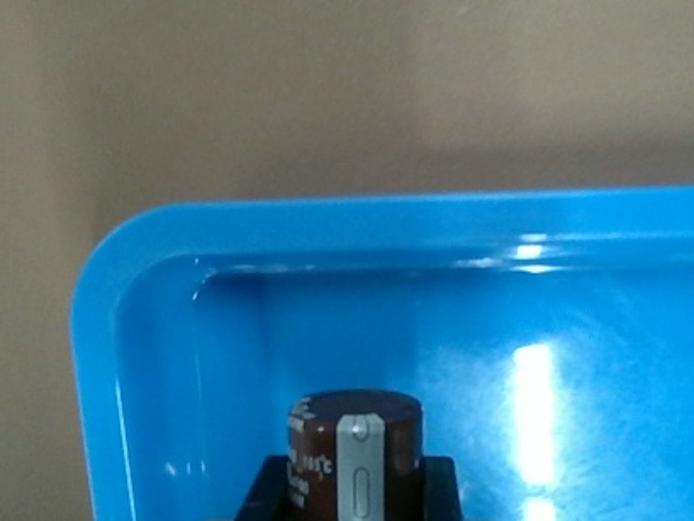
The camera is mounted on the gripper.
For this image, is the electrolytic capacitor at (352, 436) less than 20 cm away from the camera? Format: JSON
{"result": true}
Which is closer to the camera if you compare the spot at pixel (292, 382) and the tray at (358, 224)? Format: JSON
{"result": "tray at (358, 224)"}
What's the camera's distance to the spot at pixel (245, 160), in centimetres? Format: JSON
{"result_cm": 20.4}
Compute the norm of the vector from the electrolytic capacitor at (352, 436) to the spot at pixel (189, 265). I need it in centimetres. Format: JSON
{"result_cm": 7.8}
From where this photo was taken, how far away is the spot at pixel (606, 50), in centimetres? Format: JSON
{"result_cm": 18.6}
